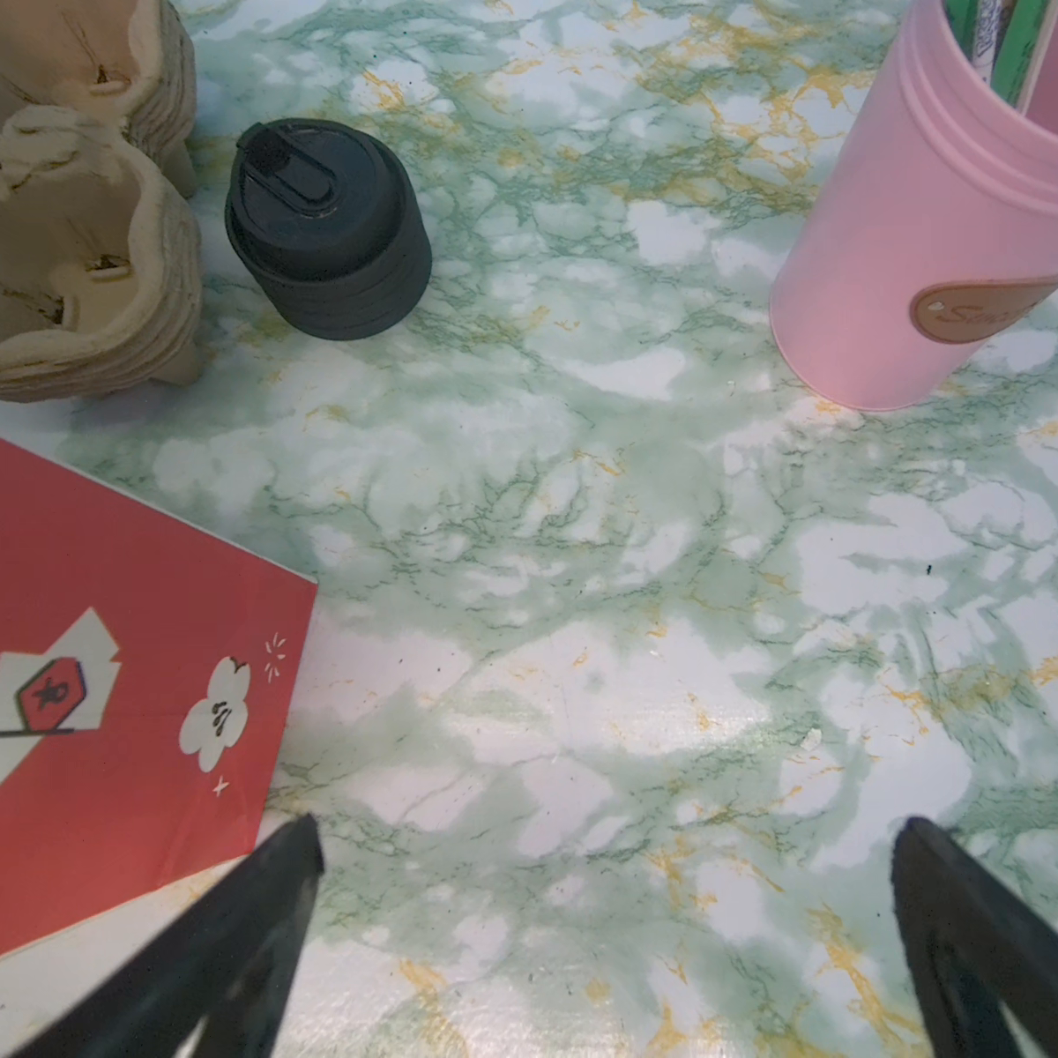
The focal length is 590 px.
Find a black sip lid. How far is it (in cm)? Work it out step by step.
Position in the image: (323, 214)
Opposite edges: (237, 253), (414, 200)
Size in pixels = √((414 − 237)² + (253 − 200)²) = 185 px
Actual size ≈ 8.6 cm
Distance from the camera = focal length × actual size ÷ size in pixels = 590 × 8.6 ÷ 185 = 27.4 cm
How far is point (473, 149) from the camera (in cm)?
35.1
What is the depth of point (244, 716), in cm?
22.6
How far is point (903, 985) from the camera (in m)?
0.074
